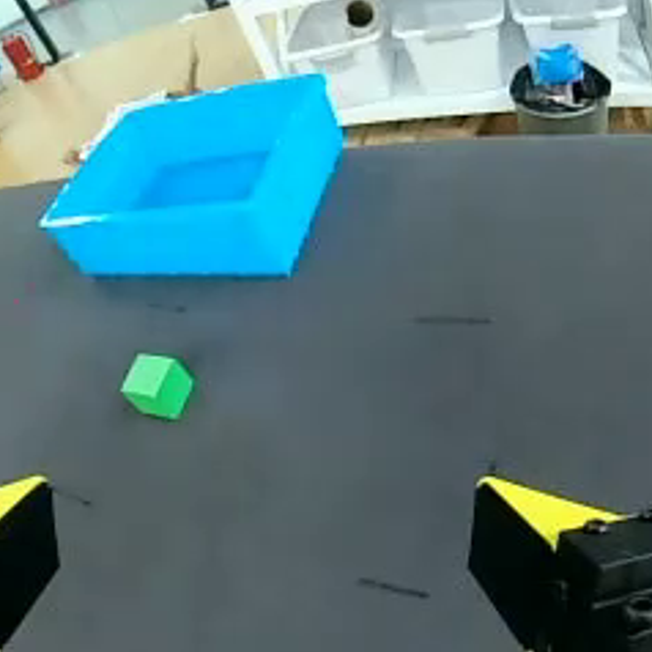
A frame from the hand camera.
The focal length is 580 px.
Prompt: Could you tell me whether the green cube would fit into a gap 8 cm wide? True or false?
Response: True

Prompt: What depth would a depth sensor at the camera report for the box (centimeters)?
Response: From the look of it, the box is 54.0 cm from the camera.

